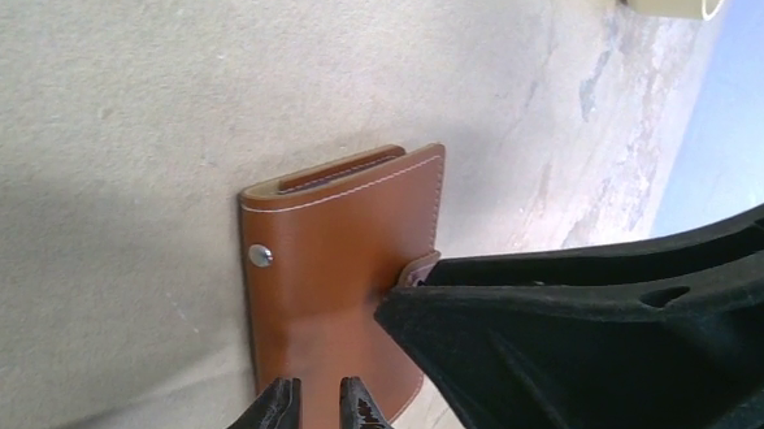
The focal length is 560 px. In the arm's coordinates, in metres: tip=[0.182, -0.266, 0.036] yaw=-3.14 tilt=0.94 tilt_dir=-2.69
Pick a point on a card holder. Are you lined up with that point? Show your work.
Card holder: pixel (342, 290)
Going straight down, the gripper lands at: (252, 355)
Error right in the image ≈ 0.024 m
Error up in the image ≈ 0.016 m
Image right, in the arm's axes = (cos(yaw), sin(yaw)) = (cos(-3.14), sin(-3.14)) = (-1.000, -0.002)
Image up, in the arm's axes = (-sin(yaw), cos(yaw)) = (0.002, -1.000)
Move = error right × image right + error up × image up = 0.024 × (-1.000, -0.002) + 0.016 × (0.002, -1.000) = (-0.024, -0.016) m
New position = tip + move = (0.182, -0.266) + (-0.024, -0.016) = (0.158, -0.282) m
Distance to move = √((-0.024)² + (-0.016)²) = 0.029 m
Lined up (within 0.02 m)? 0.029 ≥ 0.02, so no
